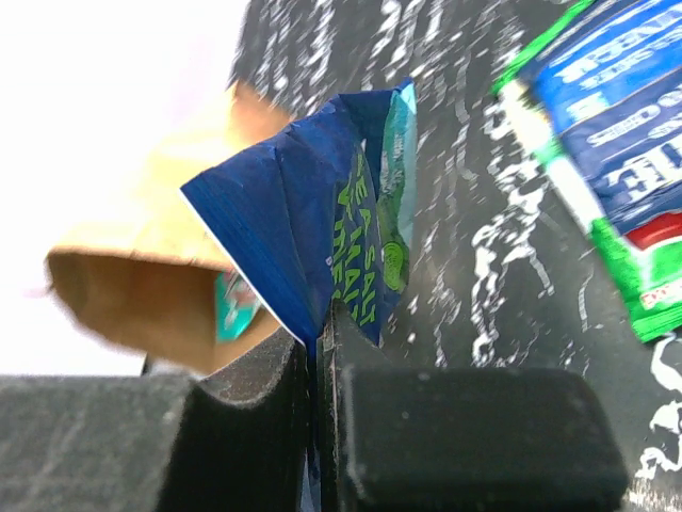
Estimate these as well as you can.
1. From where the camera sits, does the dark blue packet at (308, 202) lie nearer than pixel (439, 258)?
yes
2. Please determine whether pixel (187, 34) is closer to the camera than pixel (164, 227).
no
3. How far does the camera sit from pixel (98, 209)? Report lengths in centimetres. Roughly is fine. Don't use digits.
thirty-seven centimetres
